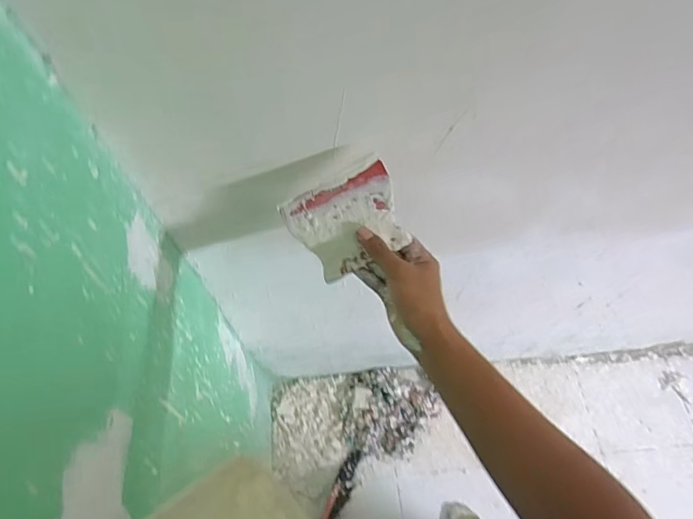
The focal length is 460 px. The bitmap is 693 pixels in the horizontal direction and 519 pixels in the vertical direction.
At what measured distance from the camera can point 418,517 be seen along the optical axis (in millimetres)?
1270

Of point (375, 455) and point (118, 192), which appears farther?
point (375, 455)

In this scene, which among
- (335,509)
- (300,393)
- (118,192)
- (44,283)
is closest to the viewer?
(44,283)

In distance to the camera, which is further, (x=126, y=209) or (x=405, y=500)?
(x=405, y=500)

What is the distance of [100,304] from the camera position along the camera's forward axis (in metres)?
0.43

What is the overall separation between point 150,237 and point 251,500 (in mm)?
334

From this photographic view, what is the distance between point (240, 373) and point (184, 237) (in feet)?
1.55

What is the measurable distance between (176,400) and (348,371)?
859 mm

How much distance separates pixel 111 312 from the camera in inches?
17.91

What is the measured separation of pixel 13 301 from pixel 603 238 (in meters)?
1.57

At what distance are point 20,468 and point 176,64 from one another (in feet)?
1.45

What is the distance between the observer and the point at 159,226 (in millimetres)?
597

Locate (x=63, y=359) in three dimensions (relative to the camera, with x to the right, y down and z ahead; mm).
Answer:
(-229, 81, 370)

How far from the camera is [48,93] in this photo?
0.37 metres

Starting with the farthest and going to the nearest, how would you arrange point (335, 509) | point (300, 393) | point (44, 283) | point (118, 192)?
point (300, 393) > point (335, 509) > point (118, 192) > point (44, 283)

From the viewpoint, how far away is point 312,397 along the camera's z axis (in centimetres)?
140.5

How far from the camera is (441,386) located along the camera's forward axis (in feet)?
1.37

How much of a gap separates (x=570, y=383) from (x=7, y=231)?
1513 mm

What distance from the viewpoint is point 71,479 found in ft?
1.20

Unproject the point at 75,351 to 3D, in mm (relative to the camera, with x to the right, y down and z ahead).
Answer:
(-230, 78, 387)

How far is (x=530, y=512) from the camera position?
355 millimetres

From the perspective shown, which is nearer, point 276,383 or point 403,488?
point 403,488

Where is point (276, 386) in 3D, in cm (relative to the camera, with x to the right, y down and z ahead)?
(-21.9, 39.8, 142.7)
